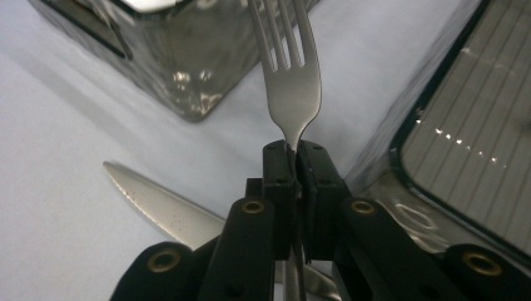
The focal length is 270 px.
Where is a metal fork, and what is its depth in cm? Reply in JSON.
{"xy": [293, 78], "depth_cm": 10.3}
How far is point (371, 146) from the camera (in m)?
0.134
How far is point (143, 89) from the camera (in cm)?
16.3
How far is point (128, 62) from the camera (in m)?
0.139
